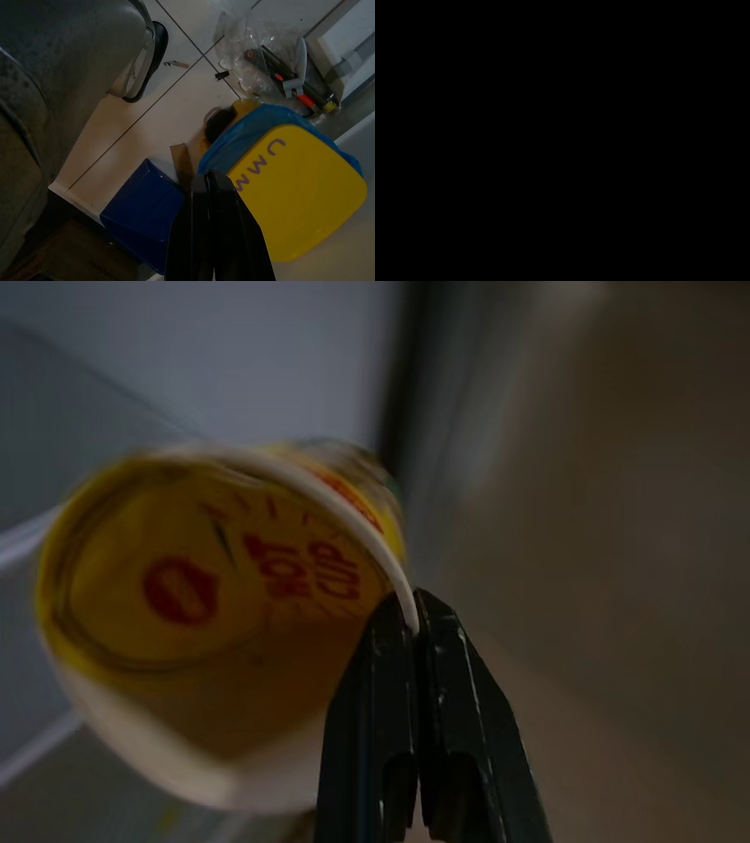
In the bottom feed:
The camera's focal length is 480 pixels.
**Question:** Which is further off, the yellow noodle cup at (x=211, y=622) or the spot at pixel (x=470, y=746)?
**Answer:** the yellow noodle cup at (x=211, y=622)

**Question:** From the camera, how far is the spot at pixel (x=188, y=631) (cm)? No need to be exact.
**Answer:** 13 cm

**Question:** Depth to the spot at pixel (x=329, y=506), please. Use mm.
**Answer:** 89 mm

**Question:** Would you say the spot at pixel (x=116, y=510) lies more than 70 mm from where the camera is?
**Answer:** yes

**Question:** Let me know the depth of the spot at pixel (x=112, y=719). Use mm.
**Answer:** 104 mm

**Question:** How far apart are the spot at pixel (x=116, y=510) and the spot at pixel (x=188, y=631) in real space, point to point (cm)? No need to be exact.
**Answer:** 4 cm

